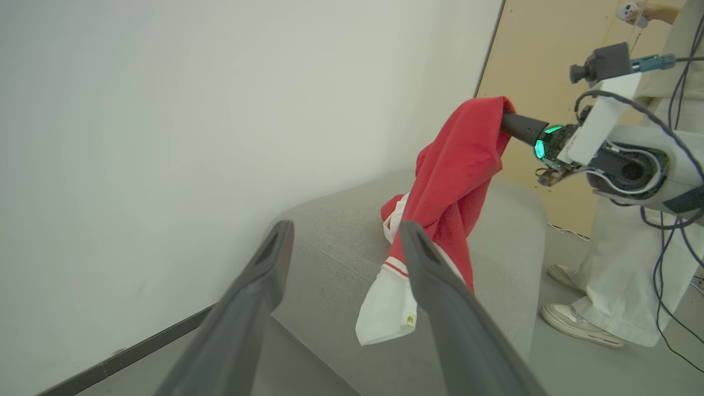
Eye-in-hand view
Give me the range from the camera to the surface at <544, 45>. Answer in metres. 1.220 metres.
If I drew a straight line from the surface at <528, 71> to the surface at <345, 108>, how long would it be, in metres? Best guess: 1.069 metres.
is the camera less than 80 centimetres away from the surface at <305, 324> yes
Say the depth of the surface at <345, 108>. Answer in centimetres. It's roughly 78.5 centimetres from the lens.
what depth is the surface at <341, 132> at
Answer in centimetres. That's 81.4 centimetres.
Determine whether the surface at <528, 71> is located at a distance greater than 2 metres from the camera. no
